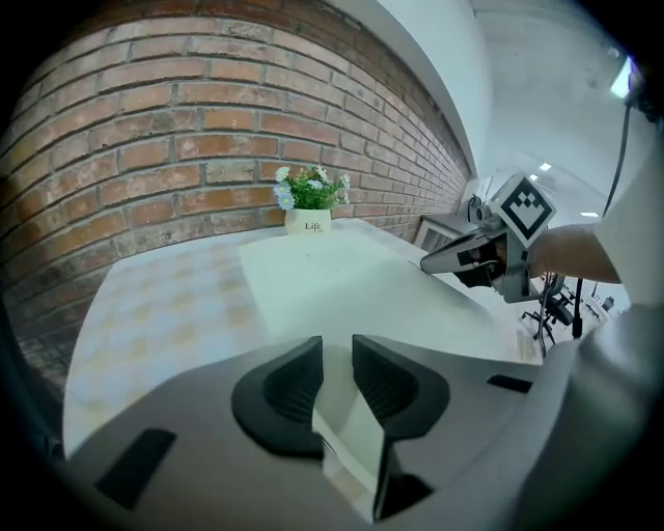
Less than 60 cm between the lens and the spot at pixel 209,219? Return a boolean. True
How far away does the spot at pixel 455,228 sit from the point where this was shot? 93.8 cm.
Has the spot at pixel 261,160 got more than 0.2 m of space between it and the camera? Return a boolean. True
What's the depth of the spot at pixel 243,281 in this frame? 23.1 cm.
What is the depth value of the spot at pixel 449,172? 112.2 cm.
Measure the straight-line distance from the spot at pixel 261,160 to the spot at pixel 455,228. 121.2 cm.
